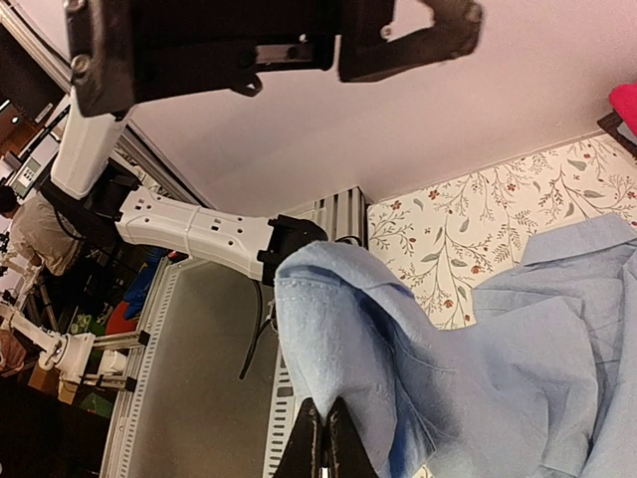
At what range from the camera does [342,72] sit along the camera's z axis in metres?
0.136

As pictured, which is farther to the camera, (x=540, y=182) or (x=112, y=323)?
(x=112, y=323)

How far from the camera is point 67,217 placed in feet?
1.132

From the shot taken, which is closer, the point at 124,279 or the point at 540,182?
the point at 540,182

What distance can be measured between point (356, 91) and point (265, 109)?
14.6 cm

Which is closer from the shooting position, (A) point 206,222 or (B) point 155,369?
(A) point 206,222

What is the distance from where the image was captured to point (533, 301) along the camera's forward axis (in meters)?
0.318

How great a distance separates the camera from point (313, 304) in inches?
4.14

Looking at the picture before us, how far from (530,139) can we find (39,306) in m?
3.356

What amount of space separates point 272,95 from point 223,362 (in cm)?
43.4

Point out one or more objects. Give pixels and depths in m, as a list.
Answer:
- shirt (378, 339): 0.116 m

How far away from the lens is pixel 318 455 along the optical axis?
67 mm

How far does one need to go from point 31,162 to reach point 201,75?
373.3 cm

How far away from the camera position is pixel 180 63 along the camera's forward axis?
109mm

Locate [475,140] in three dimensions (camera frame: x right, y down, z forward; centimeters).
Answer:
(24.7, -15.3, 48.8)

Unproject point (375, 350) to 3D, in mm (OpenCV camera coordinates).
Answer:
(19, 39, 112)

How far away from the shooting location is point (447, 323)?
1.239 feet

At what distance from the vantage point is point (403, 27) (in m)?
0.381
